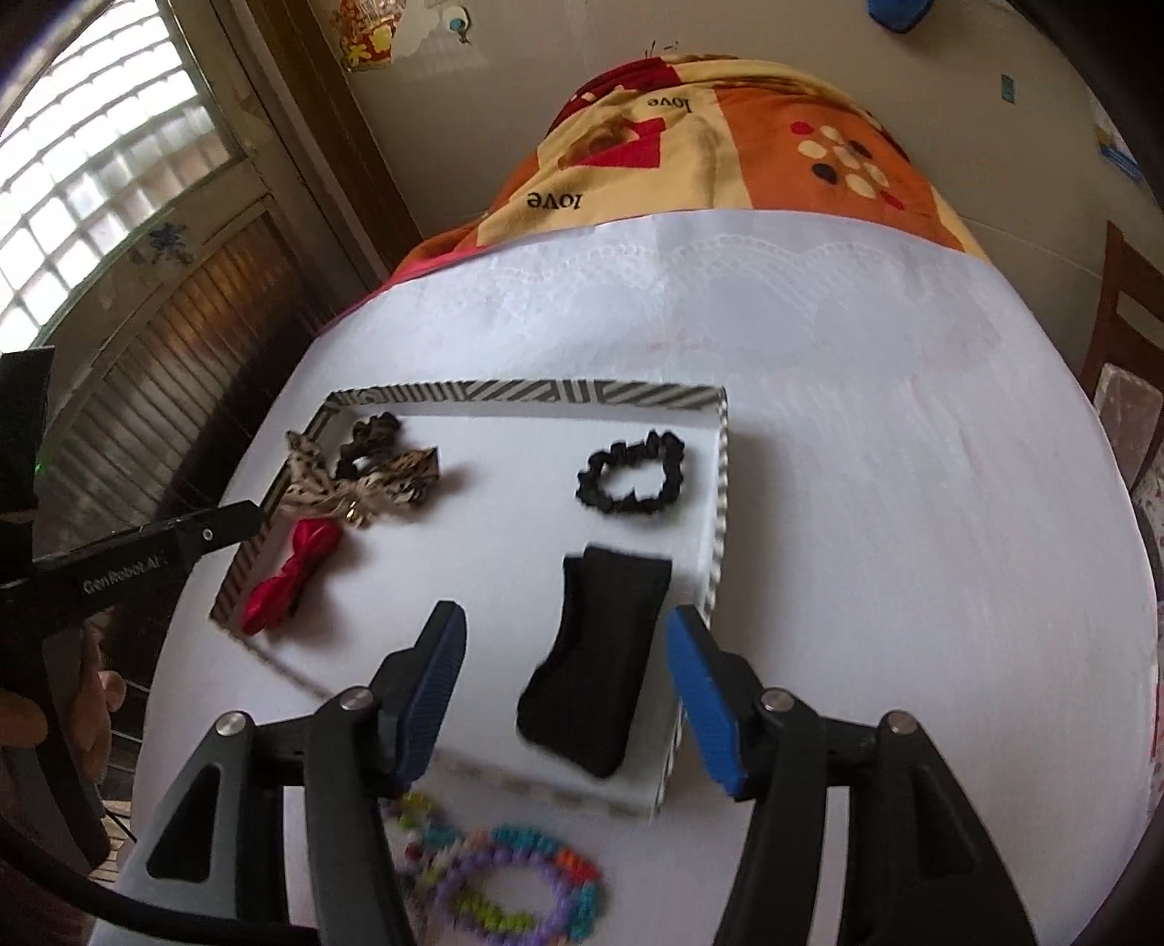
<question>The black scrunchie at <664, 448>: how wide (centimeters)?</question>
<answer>I'd say 5.9 cm.</answer>
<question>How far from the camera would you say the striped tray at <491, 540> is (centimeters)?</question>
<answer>The striped tray at <491, 540> sits about 27.0 cm away.</answer>
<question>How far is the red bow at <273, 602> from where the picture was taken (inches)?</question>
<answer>Looks like 10.0 in.</answer>
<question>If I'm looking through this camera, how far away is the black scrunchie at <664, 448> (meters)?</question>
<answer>Its depth is about 0.264 m.</answer>
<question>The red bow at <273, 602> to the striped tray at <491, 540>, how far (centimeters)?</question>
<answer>Around 16.3 cm, point to point.</answer>
